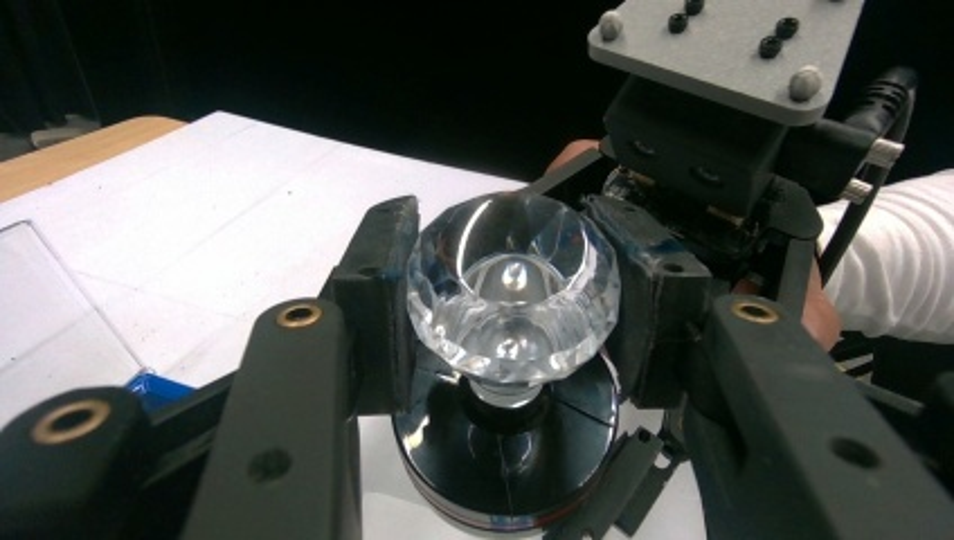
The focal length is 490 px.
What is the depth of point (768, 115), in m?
0.099
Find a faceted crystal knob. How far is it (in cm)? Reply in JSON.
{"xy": [511, 264], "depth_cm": 9.6}
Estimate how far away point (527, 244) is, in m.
0.100
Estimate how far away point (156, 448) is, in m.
0.065
